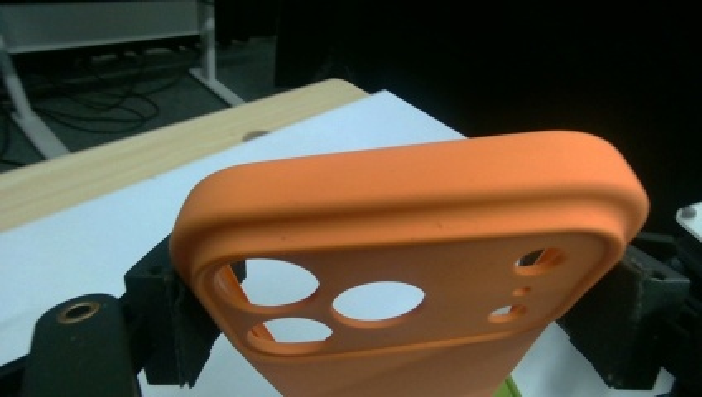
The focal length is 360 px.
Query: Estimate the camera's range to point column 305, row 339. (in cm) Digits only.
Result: 26.3
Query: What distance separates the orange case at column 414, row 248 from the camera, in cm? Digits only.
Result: 5.6
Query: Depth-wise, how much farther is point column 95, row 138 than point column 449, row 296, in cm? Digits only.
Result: 126.3
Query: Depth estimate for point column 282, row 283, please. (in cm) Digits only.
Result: 29.2
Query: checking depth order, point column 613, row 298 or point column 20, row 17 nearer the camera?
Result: point column 613, row 298
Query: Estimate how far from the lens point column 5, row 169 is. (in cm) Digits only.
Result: 114.5
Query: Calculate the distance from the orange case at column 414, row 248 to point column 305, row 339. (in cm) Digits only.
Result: 23.3
